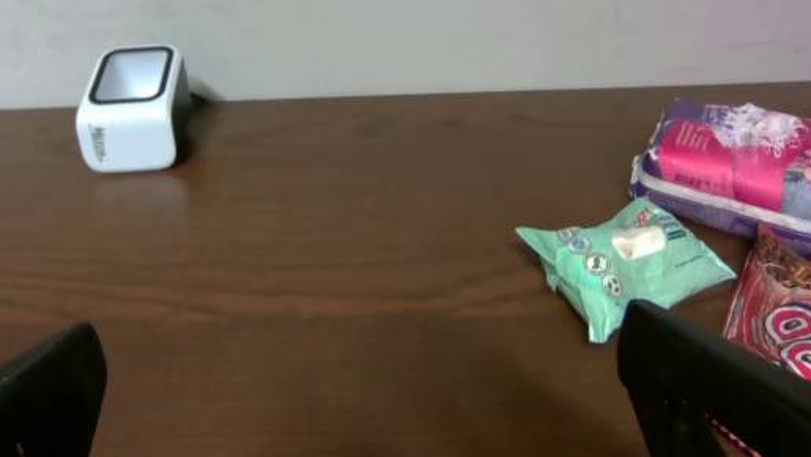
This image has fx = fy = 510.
1. Could you estimate how far the mint-green packet is from the fingertips of the gripper? Answer in a sentence.
From the end effector fingertips to the mint-green packet it is 10.8 inches.
2. How far must I translate sideways so my jaws align with the pink-purple pack? Answer in a sentence.
Seen from the wrist camera, the pink-purple pack is offset from the fingertips by 10.8 inches right.
3. Estimate how far from the lens the pink-purple pack is. Answer in a sentence.
The picture puts the pink-purple pack at a depth of 13.9 inches.
